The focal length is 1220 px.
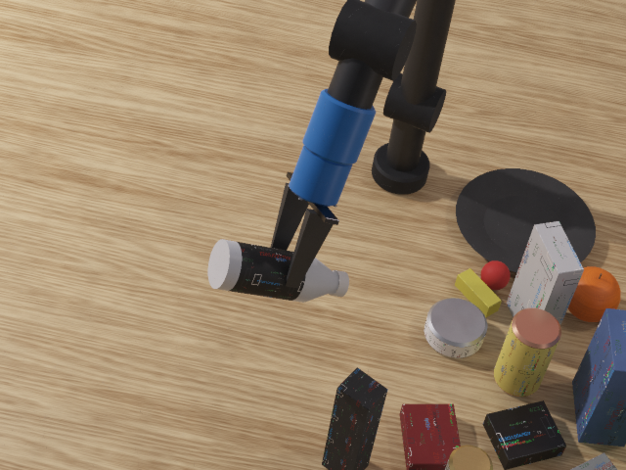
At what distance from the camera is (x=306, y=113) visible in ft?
6.524

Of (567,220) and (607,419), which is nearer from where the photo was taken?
(607,419)

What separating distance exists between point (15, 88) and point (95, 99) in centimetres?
13.0

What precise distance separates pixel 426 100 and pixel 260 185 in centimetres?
29.5

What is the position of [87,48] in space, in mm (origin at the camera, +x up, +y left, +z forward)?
(312, 378, 2038)

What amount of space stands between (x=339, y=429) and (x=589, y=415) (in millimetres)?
344

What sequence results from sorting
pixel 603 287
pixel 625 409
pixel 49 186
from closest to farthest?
pixel 625 409
pixel 603 287
pixel 49 186

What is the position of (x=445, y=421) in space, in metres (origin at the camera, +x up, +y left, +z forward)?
(-0.245, -0.174, 1.596)

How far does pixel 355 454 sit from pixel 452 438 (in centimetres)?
15.5

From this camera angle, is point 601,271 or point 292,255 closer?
point 292,255

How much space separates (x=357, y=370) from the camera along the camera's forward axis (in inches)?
57.02

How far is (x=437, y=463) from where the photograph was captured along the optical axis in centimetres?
155.4

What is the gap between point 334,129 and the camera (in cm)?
129.9

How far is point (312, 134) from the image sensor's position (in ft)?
4.311

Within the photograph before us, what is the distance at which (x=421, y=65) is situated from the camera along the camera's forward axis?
1.706m

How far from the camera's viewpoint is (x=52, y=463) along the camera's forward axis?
1531 millimetres

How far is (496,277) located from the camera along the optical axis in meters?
1.753

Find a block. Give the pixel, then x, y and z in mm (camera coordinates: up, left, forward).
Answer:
[477, 292], at (-82, -236, 1745)
